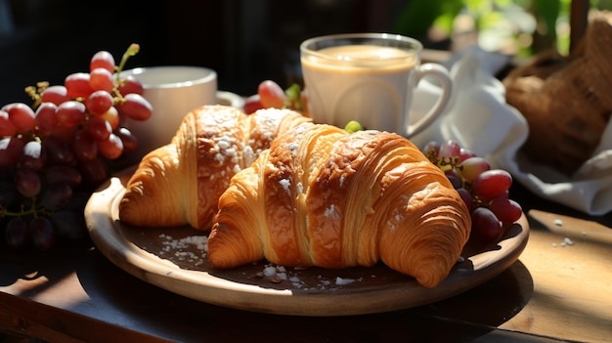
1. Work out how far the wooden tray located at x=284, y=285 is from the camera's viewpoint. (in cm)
I'd say 56.5 cm.
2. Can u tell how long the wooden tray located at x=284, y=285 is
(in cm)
I make the wooden tray located at x=284, y=285 about 23.4 cm.
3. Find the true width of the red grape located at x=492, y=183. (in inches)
I'd put it at 0.7 in.
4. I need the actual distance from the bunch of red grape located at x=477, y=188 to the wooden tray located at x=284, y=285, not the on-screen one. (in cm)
Somewhere around 16.1 cm.
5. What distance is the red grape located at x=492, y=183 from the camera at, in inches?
25.4 in.
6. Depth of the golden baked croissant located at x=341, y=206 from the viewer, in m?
0.574 m.
